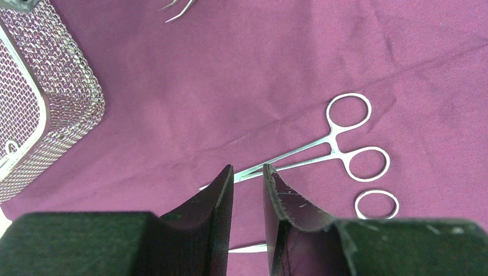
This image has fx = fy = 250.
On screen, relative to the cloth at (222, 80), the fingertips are lower.
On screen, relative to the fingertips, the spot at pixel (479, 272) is lower.
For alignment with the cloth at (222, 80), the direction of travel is left.
